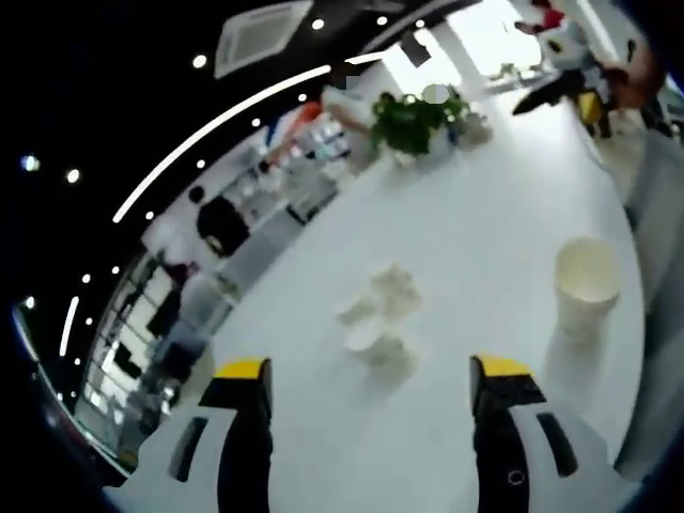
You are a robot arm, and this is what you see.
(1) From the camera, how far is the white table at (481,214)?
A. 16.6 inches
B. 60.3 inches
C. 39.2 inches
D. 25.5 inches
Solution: A
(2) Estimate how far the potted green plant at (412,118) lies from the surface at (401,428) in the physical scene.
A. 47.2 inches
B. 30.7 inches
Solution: B
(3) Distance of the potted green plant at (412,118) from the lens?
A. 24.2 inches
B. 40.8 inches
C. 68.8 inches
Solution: A
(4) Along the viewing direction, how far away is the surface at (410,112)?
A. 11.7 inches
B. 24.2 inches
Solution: B
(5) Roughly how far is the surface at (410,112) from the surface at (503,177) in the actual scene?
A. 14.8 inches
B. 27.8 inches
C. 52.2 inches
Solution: A
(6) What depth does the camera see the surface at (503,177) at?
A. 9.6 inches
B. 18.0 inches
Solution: B
